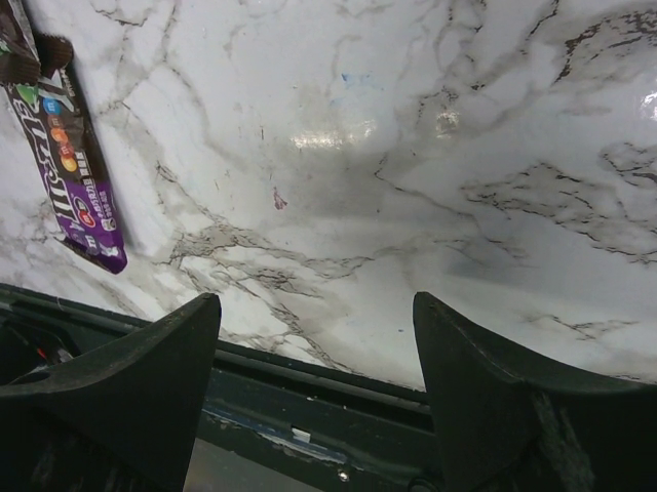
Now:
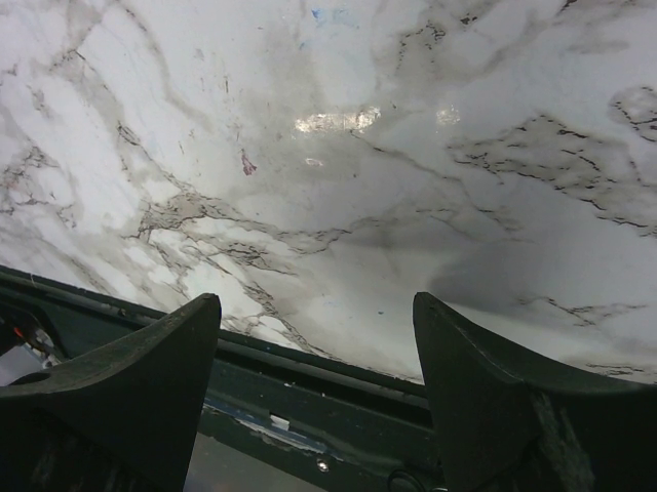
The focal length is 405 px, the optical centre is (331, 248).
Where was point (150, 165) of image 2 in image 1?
[185, 200]
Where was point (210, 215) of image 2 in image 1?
[242, 244]
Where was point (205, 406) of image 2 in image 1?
[228, 421]
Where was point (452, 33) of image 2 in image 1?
[464, 96]
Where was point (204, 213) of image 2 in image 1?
[236, 242]
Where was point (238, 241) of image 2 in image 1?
[267, 267]
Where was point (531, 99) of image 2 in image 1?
[532, 150]
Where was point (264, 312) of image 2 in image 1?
[289, 331]
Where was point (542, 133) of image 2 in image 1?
[543, 178]
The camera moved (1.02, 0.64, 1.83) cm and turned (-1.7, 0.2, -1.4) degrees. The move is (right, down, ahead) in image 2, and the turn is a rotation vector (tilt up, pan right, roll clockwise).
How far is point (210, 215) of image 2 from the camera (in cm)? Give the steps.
Match in image 1: (242, 244)
Lens distortion: small
Corrected for the turn = (242, 244) rotated by (1.7, -0.2, 1.4) degrees = (241, 230)
Disparity in x = 241 − 210 = 31 px
Pixels from centre = 241 − 331 = -90 px
Depth = (focal length × move right − pixels from centre × move ahead) ÷ disparity = (405 × 1.02 − (-90) × 1.83) ÷ 31 = (413.1 − (-164.7)) ÷ 31 = 577.8 ÷ 31 = 18.6 cm
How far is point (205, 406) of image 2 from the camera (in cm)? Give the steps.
Match in image 1: (228, 421)
Lens distortion: small
Corrected for the turn = (228, 421) rotated by (1.7, -0.2, 1.4) degrees = (224, 405)
Disparity in x = 224 − 205 = 19 px
Pixels from centre = 224 − 331 = -107 px
Depth = (focal length × move right − pixels from centre × move ahead) ÷ disparity = (405 × 1.02 − (-107) × 1.83) ÷ 19 = (413.1 − (-195.81)) ÷ 19 = 608.91 ÷ 19 = 32.0 cm
